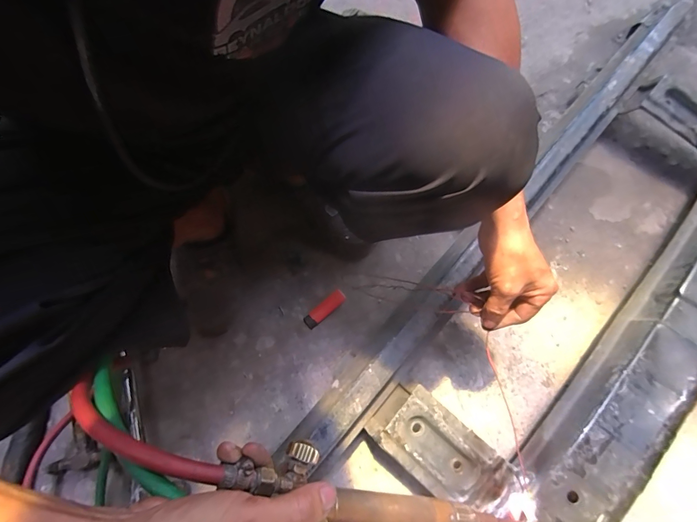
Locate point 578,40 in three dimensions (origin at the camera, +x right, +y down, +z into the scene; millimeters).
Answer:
(471, -451, 715)

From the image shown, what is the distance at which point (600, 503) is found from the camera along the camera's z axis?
409 millimetres

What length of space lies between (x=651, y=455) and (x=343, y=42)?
584mm

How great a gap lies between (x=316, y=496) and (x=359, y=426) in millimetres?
273

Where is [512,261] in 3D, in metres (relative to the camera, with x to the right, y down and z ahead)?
(0.168, 0.001, 0.358)

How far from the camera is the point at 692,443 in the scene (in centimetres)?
51.5

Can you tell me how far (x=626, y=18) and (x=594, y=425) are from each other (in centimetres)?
81.4

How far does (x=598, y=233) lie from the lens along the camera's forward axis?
61.1cm

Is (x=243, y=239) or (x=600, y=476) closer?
(x=600, y=476)

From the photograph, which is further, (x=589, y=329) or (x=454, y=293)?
(x=589, y=329)

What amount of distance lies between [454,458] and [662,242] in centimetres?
51.2

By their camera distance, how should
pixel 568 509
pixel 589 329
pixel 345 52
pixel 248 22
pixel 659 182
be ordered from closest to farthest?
pixel 248 22 < pixel 345 52 < pixel 568 509 < pixel 589 329 < pixel 659 182

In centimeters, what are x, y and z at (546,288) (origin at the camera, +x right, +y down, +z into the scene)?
(21.1, 2.9, 37.2)

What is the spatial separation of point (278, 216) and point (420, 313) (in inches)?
11.78

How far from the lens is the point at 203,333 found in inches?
23.26

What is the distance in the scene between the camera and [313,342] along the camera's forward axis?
1.932 feet

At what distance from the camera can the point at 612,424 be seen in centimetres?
43.4

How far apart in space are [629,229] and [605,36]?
0.424m

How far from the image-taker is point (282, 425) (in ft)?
1.805

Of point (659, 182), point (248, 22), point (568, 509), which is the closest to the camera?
point (248, 22)

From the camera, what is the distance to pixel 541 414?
0.536 metres

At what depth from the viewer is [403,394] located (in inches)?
19.58

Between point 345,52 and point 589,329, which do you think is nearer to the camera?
point 345,52
